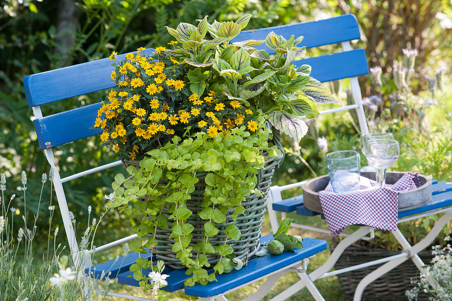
Question: The wine glass seen at (382, 156) and the wicker basket planter seen at (242, 221): which is further from the camera?
[A] the wicker basket planter [B] the wine glass
Answer: B

Question: The length of the wicker basket planter seen at (242, 221) is what?
[A] 0.4 metres [B] 0.3 metres
Answer: A

Question: What depth does the camera see the red and white checked cloth seen at (365, 204) at?
[A] 0.3 metres [B] 2.1 metres [C] 0.6 metres [D] 1.1 metres
Answer: B

